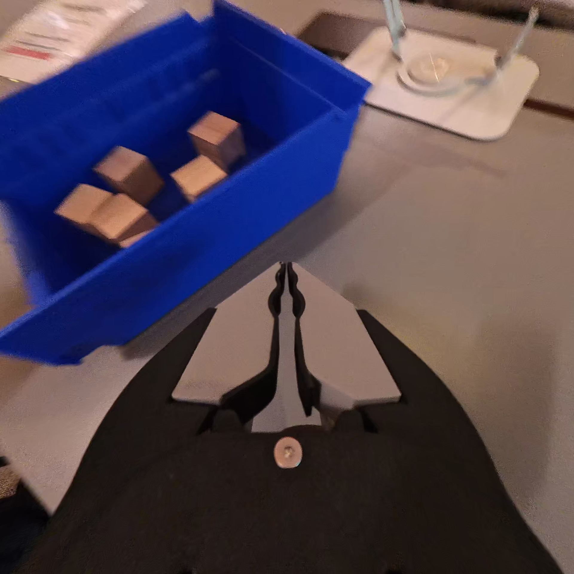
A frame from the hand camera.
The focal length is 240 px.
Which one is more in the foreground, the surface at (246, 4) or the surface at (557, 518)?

the surface at (557, 518)

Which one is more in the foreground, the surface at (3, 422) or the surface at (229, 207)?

the surface at (229, 207)

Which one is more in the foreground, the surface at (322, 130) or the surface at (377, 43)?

the surface at (322, 130)

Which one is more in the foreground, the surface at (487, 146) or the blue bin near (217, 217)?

the blue bin near (217, 217)

